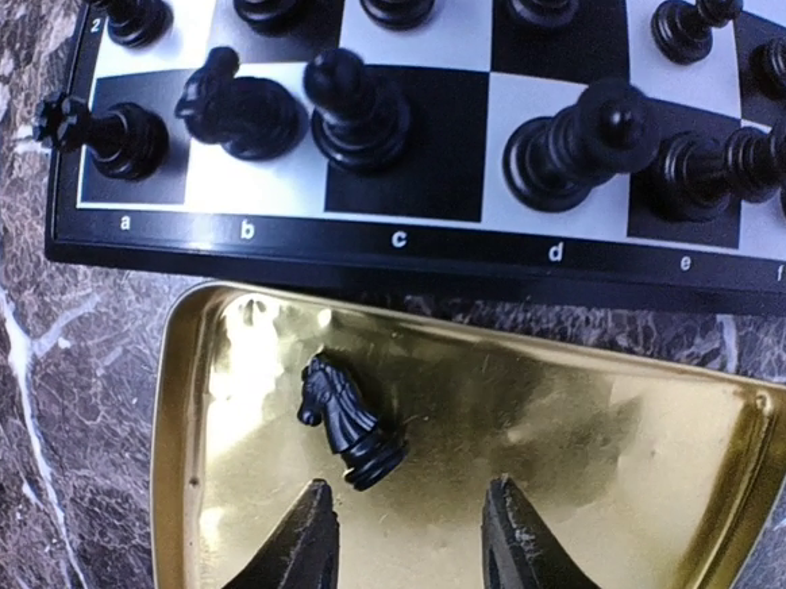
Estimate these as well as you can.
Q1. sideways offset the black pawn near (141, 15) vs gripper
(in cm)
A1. It's 6.2 cm left.

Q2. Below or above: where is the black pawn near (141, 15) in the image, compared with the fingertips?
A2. The black pawn near (141, 15) appears above the fingertips in the image.

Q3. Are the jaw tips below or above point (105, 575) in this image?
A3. In the image, the jaw tips are above point (105, 575).

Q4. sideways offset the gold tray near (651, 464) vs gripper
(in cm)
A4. It's 6.7 cm right.

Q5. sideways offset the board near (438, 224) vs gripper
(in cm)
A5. It's 0.5 cm right.

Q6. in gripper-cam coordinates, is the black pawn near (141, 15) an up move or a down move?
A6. Nudge it up.

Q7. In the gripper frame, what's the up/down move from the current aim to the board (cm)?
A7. About 5.5 cm up.

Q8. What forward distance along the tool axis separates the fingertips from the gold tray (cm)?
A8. Around 1.3 cm to go.

